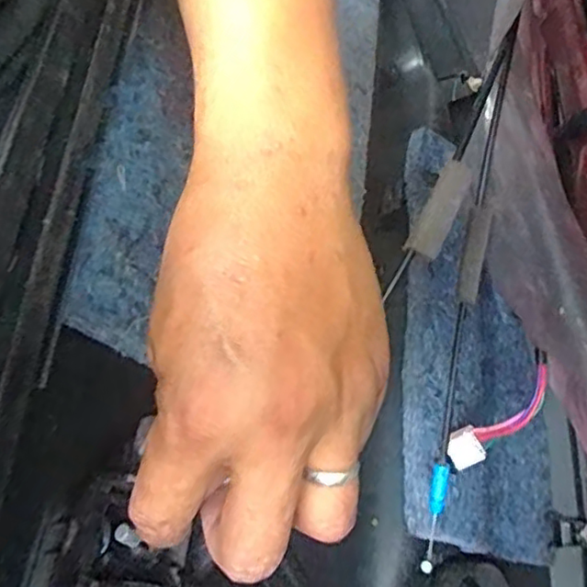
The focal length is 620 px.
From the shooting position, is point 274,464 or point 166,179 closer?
point 274,464

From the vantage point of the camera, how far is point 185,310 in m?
0.210

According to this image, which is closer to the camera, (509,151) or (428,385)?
(509,151)

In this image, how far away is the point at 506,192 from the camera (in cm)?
30.8

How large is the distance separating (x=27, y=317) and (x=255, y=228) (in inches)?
2.94

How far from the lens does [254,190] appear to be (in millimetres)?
217

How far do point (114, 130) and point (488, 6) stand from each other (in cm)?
98.8

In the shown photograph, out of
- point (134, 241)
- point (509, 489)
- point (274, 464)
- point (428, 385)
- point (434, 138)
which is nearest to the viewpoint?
point (274, 464)

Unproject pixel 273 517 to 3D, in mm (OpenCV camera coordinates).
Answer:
(-5, 67, 209)

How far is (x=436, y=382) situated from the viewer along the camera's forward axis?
48.3 centimetres

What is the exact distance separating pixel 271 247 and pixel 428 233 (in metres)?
0.086

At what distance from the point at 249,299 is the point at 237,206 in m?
0.034

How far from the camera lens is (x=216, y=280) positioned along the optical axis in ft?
0.690

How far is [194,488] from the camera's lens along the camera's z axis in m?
0.213

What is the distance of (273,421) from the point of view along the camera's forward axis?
201 millimetres

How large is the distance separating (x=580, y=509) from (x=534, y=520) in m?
0.068

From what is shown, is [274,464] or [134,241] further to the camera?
[134,241]

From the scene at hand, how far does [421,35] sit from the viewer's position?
0.640 m

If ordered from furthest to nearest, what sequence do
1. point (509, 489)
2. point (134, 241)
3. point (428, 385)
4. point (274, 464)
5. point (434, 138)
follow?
point (509, 489) → point (434, 138) → point (428, 385) → point (134, 241) → point (274, 464)

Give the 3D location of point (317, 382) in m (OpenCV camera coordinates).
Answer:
(0.008, 0.027, 0.206)

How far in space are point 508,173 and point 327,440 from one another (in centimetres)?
17.5

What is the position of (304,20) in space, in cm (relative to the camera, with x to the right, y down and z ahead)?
(0.4, -10.9, 23.5)

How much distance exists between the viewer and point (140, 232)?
0.306m
